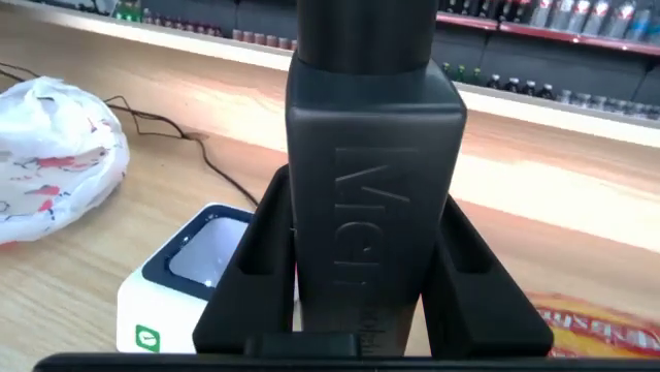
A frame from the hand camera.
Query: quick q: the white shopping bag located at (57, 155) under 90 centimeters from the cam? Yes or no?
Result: Yes
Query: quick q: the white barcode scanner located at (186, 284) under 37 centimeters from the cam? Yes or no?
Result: Yes
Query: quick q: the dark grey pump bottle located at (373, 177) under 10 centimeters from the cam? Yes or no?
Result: Yes
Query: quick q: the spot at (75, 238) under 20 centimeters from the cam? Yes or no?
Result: No
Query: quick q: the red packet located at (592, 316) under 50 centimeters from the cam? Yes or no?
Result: Yes
